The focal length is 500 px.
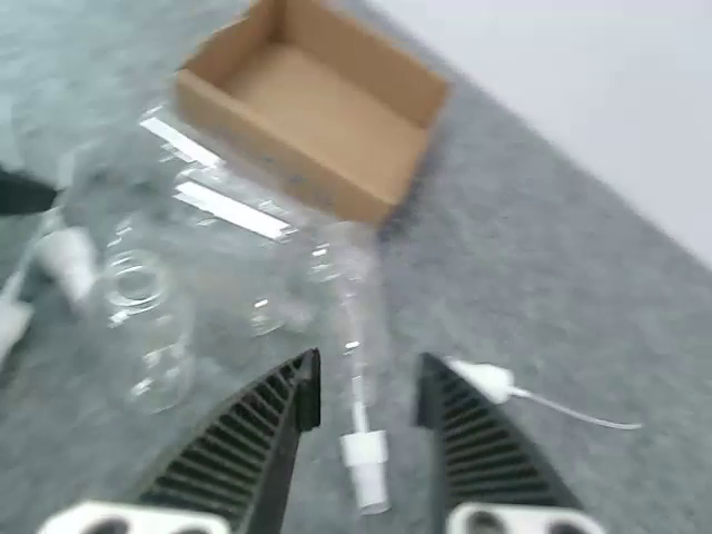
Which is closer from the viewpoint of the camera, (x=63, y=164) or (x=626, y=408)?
(x=63, y=164)

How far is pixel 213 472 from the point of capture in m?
0.086

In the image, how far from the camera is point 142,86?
359mm

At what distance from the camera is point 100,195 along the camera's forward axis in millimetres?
306

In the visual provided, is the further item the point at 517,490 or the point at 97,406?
the point at 97,406

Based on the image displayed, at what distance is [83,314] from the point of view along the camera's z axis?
27.0 centimetres

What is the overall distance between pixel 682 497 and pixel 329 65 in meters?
0.465

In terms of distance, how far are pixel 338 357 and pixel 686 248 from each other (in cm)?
46.6

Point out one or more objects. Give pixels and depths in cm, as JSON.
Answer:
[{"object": "open cardboard box", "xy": [313, 106], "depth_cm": 43.8}]

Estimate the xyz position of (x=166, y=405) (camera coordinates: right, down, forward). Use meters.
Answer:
(-0.105, 0.072, 0.265)

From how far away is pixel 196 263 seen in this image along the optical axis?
0.307 meters

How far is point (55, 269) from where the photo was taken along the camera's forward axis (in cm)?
27.6

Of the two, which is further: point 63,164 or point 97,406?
point 63,164

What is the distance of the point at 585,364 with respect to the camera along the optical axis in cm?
40.8

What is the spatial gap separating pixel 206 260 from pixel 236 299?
0.031m

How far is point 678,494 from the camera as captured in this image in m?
0.384

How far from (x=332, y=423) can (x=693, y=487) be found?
0.998ft

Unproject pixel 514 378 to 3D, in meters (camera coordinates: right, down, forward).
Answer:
(0.111, 0.083, 0.375)
